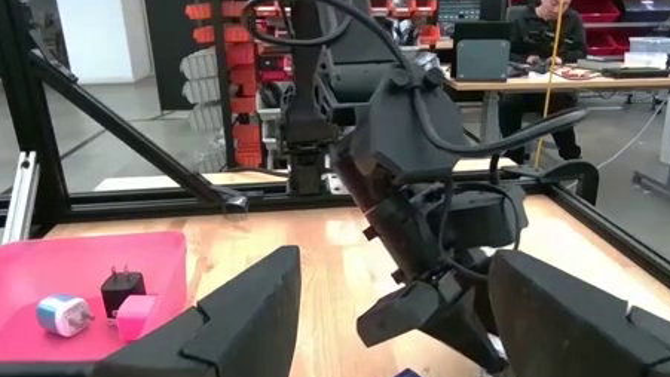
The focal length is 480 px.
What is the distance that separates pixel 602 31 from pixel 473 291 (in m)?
3.98

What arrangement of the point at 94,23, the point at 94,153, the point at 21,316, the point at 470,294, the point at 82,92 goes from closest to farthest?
the point at 470,294 → the point at 21,316 → the point at 82,92 → the point at 94,153 → the point at 94,23

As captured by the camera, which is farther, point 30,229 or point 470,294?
point 30,229

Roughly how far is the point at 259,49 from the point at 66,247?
7.279 ft

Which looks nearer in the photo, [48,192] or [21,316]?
[21,316]

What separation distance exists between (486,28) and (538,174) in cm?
156.9

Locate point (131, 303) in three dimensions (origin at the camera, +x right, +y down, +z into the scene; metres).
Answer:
(-0.180, 0.102, 0.429)

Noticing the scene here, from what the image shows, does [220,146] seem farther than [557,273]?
Yes

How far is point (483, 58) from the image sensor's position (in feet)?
6.95

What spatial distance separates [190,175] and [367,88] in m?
0.39

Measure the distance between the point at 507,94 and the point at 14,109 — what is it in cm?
224.8

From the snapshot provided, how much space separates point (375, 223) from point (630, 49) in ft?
8.99

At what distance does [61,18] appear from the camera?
14.576 ft

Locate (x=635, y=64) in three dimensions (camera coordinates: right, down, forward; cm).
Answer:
(155.8, -64.3, 242.6)

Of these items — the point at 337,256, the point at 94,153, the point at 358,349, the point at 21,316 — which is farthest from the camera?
the point at 94,153

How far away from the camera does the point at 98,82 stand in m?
4.66

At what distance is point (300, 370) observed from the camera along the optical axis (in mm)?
395

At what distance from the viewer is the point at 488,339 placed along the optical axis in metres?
0.35

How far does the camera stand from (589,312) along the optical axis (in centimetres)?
7.1

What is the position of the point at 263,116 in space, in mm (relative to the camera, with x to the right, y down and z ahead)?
(-369, -374, 2503)

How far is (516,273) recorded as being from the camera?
89 mm

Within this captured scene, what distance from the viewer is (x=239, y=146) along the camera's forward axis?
106.46 inches

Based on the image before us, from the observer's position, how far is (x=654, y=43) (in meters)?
2.41
